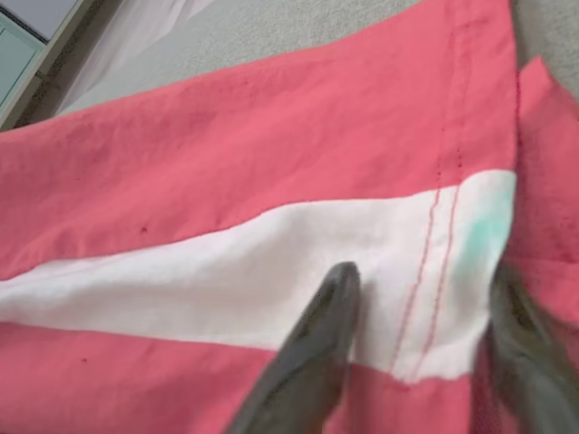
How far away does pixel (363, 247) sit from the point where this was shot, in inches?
I'd estimate 4.4 in.
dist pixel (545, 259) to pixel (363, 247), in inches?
Close to 1.7 in.
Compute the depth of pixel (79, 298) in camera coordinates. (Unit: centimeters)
Close to 16.3 cm.
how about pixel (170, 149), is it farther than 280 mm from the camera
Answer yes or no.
No.
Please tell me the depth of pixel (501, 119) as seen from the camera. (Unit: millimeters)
Maybe 106 mm.
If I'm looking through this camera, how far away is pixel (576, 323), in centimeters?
It's 7.8 cm away.
